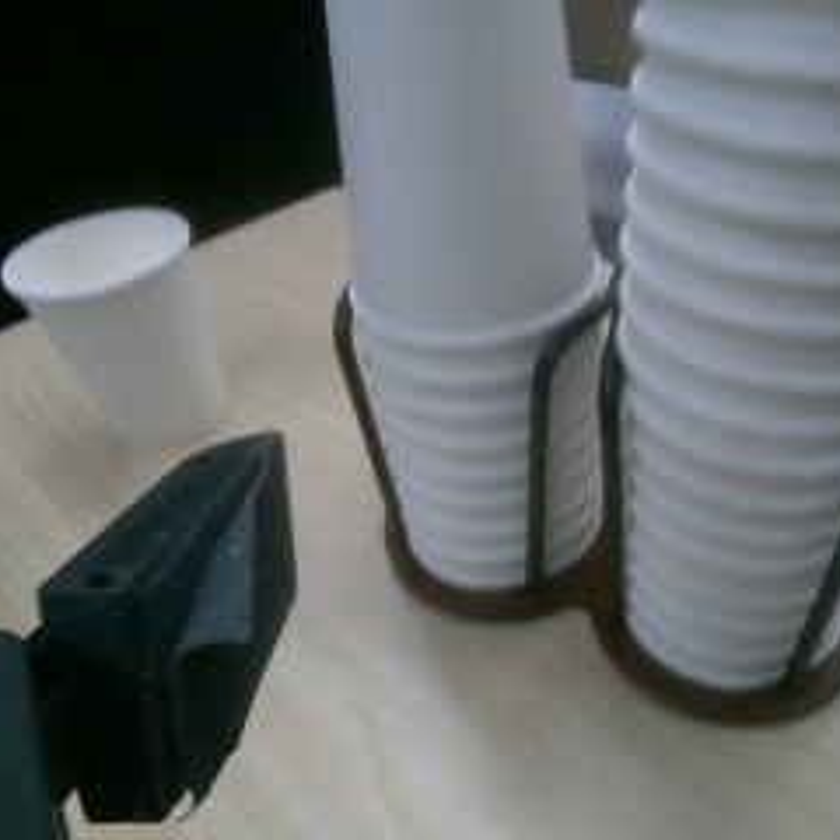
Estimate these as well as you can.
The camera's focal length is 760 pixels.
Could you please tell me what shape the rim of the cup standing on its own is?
The rim of that cup is round.

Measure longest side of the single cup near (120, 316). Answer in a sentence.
The span of the single cup near (120, 316) along its longest direction is 125 mm.

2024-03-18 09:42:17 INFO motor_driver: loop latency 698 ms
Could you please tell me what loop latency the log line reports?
The log line reports a loop latency of 698 ms.

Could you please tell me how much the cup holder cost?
Sorry, I can't tell from the photo.

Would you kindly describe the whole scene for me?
Two stacks of white cups sit in a dark wire holder on a light wood-grain surface, and one more white cup stands apart on the left. Part of a dark gripper reaches in from the lower left, and the area behind the surface at the upper left is very dark.

